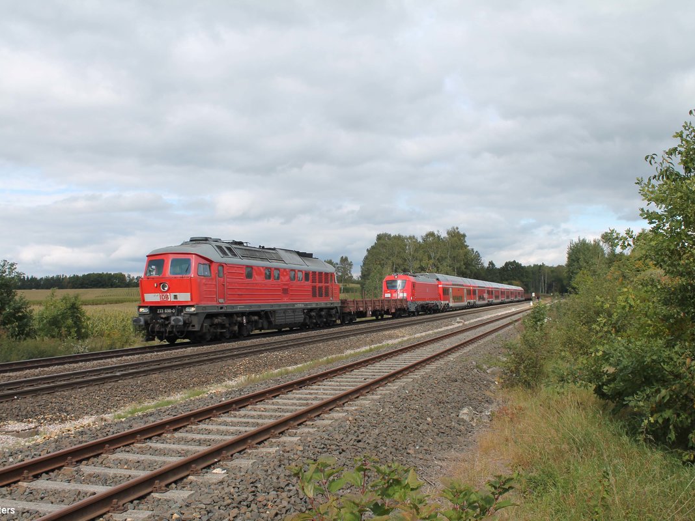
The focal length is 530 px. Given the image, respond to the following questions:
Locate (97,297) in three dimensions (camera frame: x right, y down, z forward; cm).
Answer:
(-2324, 349, 4964)

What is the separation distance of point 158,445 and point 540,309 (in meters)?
9.18

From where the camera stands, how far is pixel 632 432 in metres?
6.57

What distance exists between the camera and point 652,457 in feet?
19.0

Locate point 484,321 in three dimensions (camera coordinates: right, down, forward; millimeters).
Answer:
(8139, 3612, 31578)

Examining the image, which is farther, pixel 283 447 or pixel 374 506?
pixel 283 447

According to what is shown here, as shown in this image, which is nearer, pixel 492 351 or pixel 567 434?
pixel 567 434

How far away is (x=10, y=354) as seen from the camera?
53.8ft

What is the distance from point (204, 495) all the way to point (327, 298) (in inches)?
990

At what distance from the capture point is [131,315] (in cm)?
2858

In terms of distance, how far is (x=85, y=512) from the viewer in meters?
4.55

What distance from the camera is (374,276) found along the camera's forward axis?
69.7m

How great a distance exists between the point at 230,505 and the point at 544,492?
3.07 m

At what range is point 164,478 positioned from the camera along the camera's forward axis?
535cm

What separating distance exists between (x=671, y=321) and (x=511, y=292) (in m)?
74.6

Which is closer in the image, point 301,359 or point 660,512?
point 660,512

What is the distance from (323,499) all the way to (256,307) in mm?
17969

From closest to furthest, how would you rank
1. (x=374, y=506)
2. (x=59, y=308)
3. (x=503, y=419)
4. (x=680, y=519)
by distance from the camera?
(x=374, y=506) → (x=680, y=519) → (x=503, y=419) → (x=59, y=308)

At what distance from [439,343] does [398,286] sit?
20.9m

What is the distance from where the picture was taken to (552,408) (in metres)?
8.61

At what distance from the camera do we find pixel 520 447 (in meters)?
6.68

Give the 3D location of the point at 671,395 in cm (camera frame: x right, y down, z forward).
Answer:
(328, 137, 540)

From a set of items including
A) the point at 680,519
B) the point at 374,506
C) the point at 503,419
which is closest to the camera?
the point at 374,506
